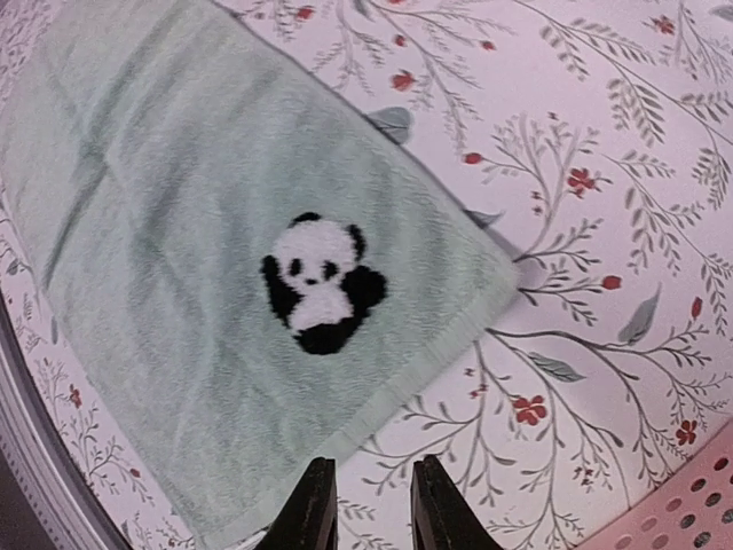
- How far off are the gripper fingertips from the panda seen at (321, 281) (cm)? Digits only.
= 10.6
